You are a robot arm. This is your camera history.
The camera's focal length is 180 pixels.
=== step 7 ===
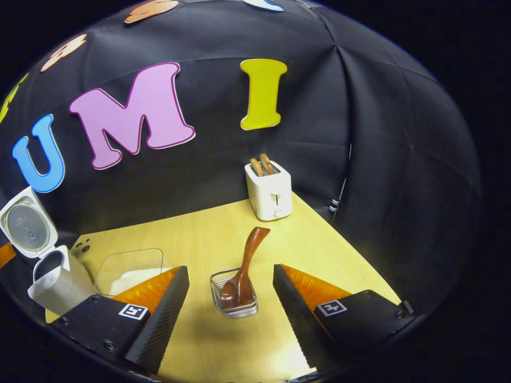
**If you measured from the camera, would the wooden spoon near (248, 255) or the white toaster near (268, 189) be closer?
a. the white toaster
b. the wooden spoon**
b

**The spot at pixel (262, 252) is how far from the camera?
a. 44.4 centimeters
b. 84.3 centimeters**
a

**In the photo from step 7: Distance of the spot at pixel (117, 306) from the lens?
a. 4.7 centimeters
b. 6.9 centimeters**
a

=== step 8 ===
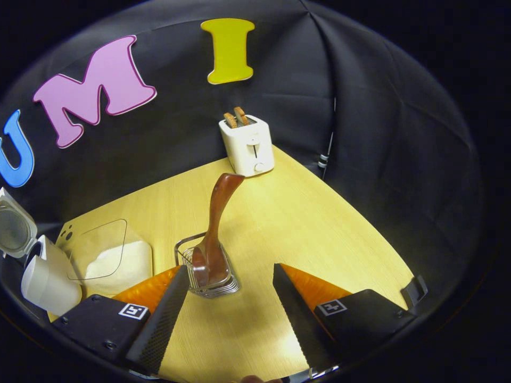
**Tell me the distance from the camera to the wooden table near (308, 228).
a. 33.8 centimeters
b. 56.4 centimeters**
a

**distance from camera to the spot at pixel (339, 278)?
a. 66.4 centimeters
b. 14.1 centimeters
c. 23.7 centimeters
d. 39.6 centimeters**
c

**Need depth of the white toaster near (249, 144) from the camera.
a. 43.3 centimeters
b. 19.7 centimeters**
a

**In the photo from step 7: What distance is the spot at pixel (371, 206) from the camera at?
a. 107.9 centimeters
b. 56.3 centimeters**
b

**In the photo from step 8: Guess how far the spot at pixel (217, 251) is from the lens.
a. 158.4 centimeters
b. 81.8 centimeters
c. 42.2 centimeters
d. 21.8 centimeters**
d

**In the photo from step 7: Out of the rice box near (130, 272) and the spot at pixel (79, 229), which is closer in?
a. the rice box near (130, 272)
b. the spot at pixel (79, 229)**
a

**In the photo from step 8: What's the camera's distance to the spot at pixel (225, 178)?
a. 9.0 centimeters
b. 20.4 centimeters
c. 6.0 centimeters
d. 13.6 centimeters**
b

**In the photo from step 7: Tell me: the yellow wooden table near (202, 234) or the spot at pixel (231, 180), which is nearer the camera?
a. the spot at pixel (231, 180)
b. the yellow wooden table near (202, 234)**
b

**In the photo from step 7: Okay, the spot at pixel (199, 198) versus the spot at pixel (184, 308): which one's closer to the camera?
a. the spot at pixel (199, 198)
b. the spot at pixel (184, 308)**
b

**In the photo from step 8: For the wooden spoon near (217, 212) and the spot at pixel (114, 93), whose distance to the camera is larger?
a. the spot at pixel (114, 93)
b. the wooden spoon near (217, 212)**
a

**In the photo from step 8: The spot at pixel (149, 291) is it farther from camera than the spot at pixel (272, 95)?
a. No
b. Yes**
a

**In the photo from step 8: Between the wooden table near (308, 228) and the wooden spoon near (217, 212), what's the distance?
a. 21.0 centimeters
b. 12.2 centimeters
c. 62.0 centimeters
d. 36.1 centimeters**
a

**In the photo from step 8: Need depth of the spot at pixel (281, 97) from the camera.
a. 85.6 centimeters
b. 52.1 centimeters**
b

